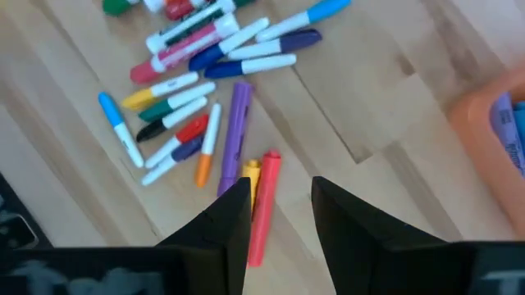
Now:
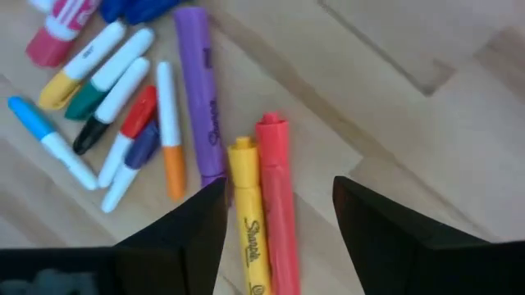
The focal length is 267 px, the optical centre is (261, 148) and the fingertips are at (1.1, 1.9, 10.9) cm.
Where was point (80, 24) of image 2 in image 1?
[172, 66]
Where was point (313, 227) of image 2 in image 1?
[279, 222]
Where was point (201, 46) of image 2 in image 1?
[245, 104]
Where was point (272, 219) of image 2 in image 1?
[258, 212]
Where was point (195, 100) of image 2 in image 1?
[233, 133]
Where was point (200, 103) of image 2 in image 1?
[235, 135]
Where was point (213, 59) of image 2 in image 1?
[248, 112]
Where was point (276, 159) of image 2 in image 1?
[269, 178]
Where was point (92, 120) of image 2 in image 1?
[158, 123]
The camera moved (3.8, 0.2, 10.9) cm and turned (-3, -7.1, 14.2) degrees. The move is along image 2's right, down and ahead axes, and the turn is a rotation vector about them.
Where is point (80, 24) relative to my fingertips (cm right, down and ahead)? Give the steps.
Match in image 1: (172, 66)
Lens distortion: small
Without the rotation = (172, 66) rotated by (3, 7.1, -14.2) degrees = (188, 74)
Shift in x = 188 - 80 = 108 px
Pixels from centre = 188 - 261 = -73 px
Depth = (focal length * move right - pixels from centre * move ahead) / shift = (267 * 3.8 - (-73) * 10.9) / 108 = (1014.6 - (-795.7)) / 108 = 1810.3 / 108 = 16.8 cm
Right of the camera = (x - centre x) * depth / focal length = (80 - 261) * 16.8 / 267 = -11.4 cm
Down from the camera = (y - centre y) * depth / focal length = (24 - 148) * 16.8 / 267 = -7.8 cm
From the fingertips = (right, down, depth) - fingertips = (-11.4, -7.8, 16.8) - (1.1, 1.9, 10.9) = (-12.5, -9.7, 5.9) cm
Between the fingers? no
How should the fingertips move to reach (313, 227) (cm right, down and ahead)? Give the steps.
Match in image 1: (279, 222)
Lens distortion: small
Without the rotation = (279, 222) rotated by (3, 7.1, -14.2) degrees = (328, 198)
Shift in y = 198 - 227 = -29 px
Pixels from centre = 198 - 148 = 50 px
Depth = (focal length * move down - pixels from centre * move ahead) / shift = (267 * 0.2 - 50 * 10.9) / (-29) = (53.4 - 545) / (-29) = -491.6 / (-29) = 17.0 cm
Right of the camera = (x - centre x) * depth / focal length = (313 - 261) * 17.0 / 267 = 3.3 cm
Down from the camera = (y - centre y) * depth / focal length = (227 - 148) * 17.0 / 267 = 5.0 cm
From the fingertips = (right, down, depth) - fingertips = (3.3, 5.0, 17.0) - (1.1, 1.9, 10.9) = (2.2, 3.1, 6.1) cm
Between the fingers? no
